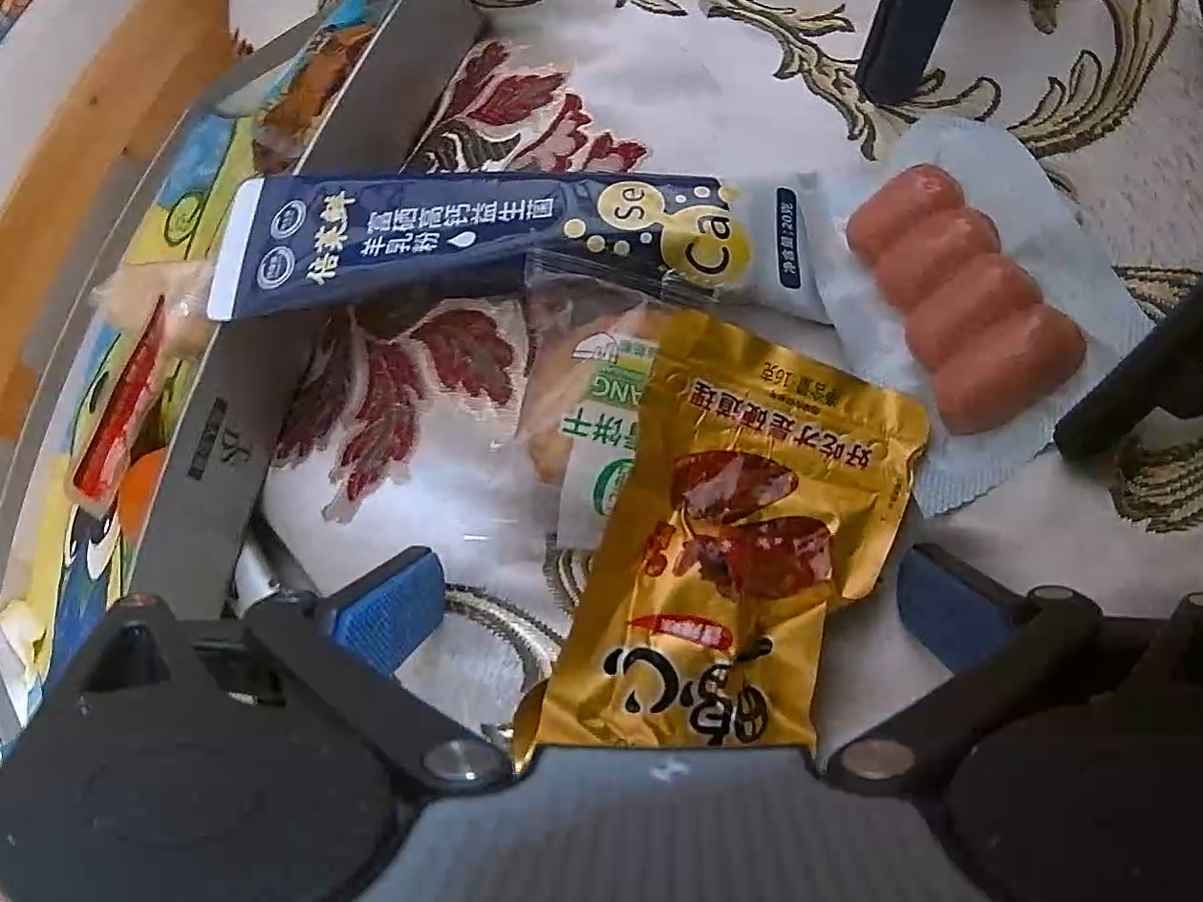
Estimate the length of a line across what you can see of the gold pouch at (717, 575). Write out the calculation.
Physical size ≈ 4.9 cm
Edges: (604, 532), (826, 617)
Size in pixels = √((826 - 604)² + (617 - 532)²) = 238 px
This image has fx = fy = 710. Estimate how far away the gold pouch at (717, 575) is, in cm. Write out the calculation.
Distance from the camera = focal length · physical size / size in pixels = 710 · 4.9 / 238 = 14.6 cm
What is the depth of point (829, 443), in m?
0.148
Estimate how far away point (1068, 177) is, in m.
0.144
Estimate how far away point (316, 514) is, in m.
0.175
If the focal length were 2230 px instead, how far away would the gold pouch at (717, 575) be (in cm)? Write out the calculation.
Distance from the camera = focal length · physical size / size in pixels = 2230 · 4.9 / 238 = 45.9 cm
